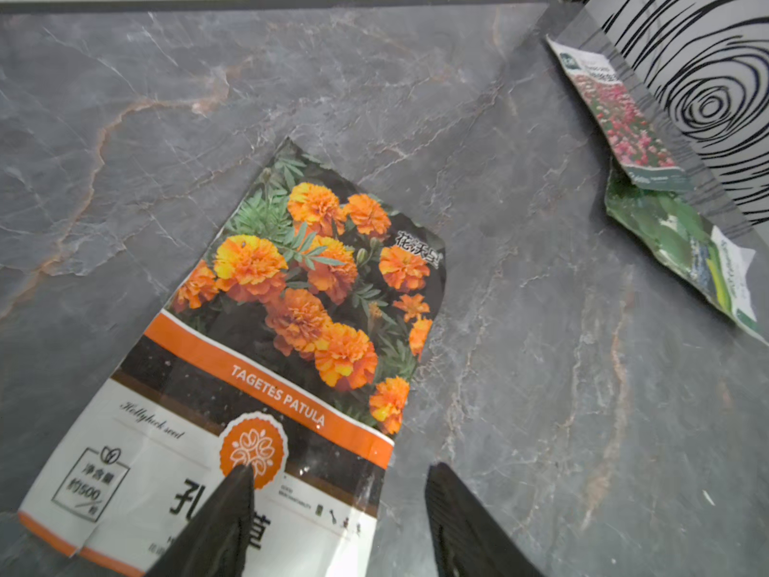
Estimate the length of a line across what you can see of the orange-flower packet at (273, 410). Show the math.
True size ~ 10.8 cm
Edges: (148, 327), (382, 482)
Apparent size = sqrt((382 - 148)**2 + (482 - 327)**2) = 281 px
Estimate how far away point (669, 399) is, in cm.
21.6
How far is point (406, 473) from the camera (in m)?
0.14
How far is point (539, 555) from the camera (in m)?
0.15
